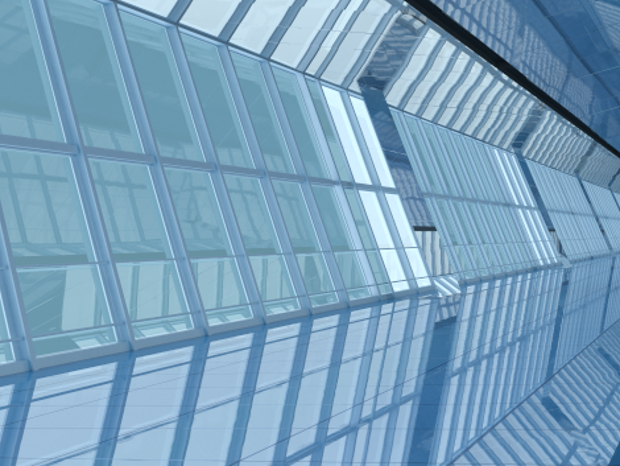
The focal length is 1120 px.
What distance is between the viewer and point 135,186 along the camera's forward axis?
37.6 metres

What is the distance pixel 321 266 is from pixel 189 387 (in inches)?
1143

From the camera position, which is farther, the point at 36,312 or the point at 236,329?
the point at 36,312

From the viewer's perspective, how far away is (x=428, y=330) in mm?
13793

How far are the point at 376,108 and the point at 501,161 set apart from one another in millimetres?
18336

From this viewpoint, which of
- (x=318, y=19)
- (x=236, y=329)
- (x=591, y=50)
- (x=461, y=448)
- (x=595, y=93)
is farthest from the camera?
(x=595, y=93)

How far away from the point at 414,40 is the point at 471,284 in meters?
14.2

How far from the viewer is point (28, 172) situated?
40023 millimetres

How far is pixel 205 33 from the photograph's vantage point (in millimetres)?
18146

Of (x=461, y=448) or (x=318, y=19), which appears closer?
(x=461, y=448)

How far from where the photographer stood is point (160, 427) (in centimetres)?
702

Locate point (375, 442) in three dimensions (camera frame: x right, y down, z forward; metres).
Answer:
(0.32, 0.98, 6.09)

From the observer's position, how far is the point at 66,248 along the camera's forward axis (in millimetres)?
38657

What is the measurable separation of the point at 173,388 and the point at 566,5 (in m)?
8.00

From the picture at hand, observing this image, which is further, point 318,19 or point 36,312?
point 36,312

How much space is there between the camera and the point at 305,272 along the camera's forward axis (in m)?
37.5

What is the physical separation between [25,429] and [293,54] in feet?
43.4

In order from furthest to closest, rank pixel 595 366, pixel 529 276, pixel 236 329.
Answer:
1. pixel 529 276
2. pixel 236 329
3. pixel 595 366

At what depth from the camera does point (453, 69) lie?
18783mm

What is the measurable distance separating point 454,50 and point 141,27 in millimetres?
25924

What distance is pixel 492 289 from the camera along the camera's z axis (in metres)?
25.0

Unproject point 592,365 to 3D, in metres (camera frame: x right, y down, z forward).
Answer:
(2.14, 0.93, 9.19)

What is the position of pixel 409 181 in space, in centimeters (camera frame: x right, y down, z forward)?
(208, -110, 2409)
